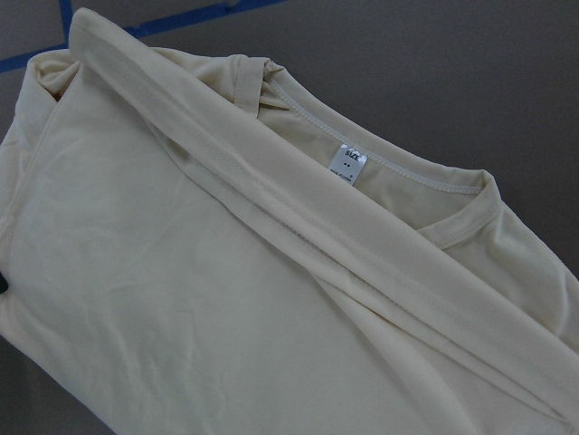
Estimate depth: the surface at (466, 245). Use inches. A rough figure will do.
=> It's roughly 11in from the lens.
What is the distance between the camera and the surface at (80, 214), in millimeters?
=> Maybe 314mm.
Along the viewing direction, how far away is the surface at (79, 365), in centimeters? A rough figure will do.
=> It's about 31cm away.
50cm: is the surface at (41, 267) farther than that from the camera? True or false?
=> False.
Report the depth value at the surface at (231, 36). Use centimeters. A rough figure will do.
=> It's about 30cm away.
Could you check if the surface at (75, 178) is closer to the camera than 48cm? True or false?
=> True.
